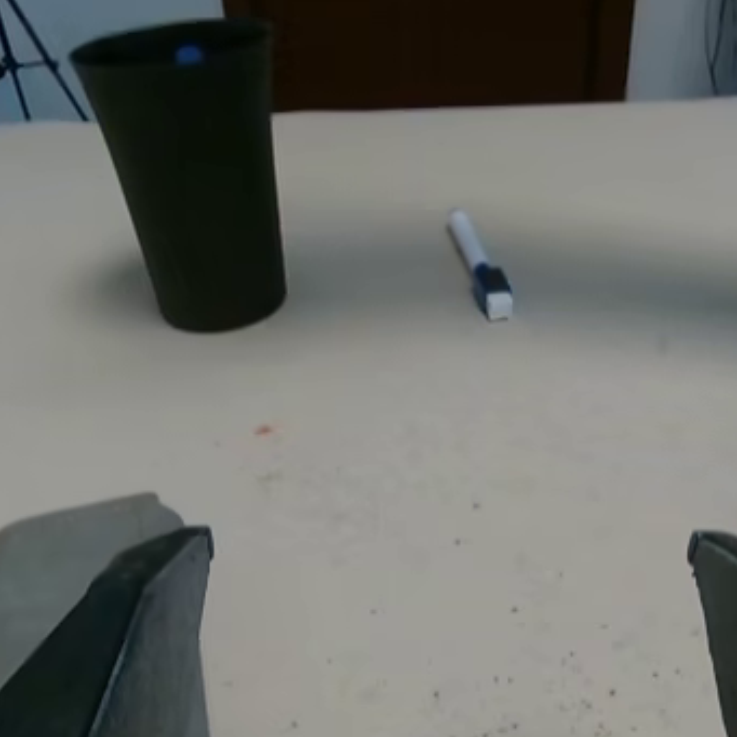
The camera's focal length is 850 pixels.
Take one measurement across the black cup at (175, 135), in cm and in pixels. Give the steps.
Real size ≈ 13.1 cm
Opposite edges: (169, 27), (188, 329)
Size in pixels = √((188 − 169)² + (329 − 27)²) = 303 px
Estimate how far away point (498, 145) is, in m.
0.549
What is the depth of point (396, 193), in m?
0.497
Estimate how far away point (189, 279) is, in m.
0.365
